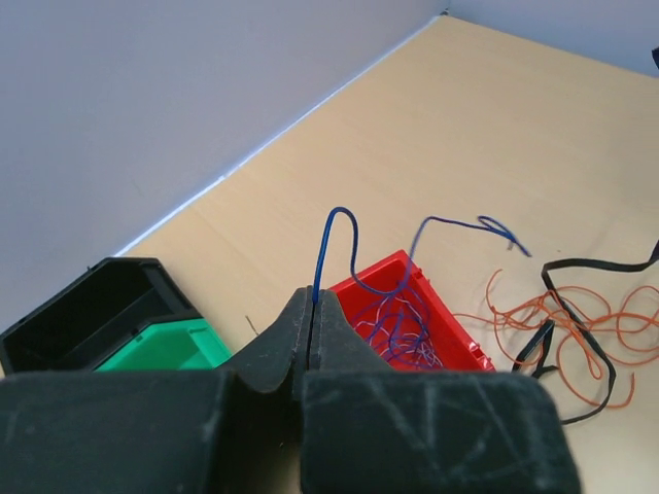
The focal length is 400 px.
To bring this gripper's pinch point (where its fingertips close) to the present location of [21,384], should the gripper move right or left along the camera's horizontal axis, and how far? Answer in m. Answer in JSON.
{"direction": "left", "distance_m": 0.020}

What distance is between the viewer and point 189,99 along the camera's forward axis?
0.52 meters

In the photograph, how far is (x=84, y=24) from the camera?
1.302 ft

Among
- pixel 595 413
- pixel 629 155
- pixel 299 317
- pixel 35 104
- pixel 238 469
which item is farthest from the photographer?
pixel 629 155

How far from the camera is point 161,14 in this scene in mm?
438

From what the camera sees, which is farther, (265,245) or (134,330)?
(265,245)

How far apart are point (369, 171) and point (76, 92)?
360 millimetres

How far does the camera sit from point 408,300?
419 mm

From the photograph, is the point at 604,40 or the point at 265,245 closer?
the point at 265,245

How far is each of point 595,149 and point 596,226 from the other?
0.13 m

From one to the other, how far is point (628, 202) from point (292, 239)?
16.14 inches

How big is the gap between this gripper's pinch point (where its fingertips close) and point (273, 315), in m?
0.33

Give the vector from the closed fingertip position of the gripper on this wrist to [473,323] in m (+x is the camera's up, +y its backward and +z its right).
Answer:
(-0.059, -0.277, 0.155)

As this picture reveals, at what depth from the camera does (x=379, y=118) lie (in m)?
0.63

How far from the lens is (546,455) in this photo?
29mm

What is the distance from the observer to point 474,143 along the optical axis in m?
0.57

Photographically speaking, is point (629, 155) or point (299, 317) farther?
point (629, 155)

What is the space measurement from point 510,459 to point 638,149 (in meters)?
0.64

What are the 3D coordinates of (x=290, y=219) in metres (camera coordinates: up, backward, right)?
(0.045, -0.546, -0.056)

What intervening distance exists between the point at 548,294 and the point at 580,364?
0.08 metres

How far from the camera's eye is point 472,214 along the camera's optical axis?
0.50m

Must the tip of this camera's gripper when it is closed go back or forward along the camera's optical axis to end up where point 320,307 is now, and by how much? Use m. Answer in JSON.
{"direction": "back", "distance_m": 0.029}

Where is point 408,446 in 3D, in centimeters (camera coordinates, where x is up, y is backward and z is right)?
(-1.4, -3.0, 0.6)

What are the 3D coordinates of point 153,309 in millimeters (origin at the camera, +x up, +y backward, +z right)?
(-70, -498, -222)

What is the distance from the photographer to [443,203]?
519 millimetres

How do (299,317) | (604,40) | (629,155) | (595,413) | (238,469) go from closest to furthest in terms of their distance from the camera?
(238,469), (299,317), (595,413), (629,155), (604,40)

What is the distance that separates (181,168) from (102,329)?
23.8cm
